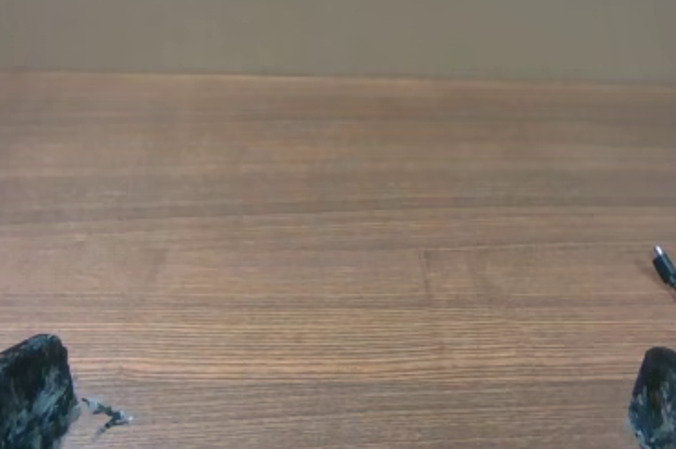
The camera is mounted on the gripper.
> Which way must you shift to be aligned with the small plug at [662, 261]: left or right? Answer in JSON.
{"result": "right"}
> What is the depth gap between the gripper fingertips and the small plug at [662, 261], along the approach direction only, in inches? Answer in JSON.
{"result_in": 9.4}
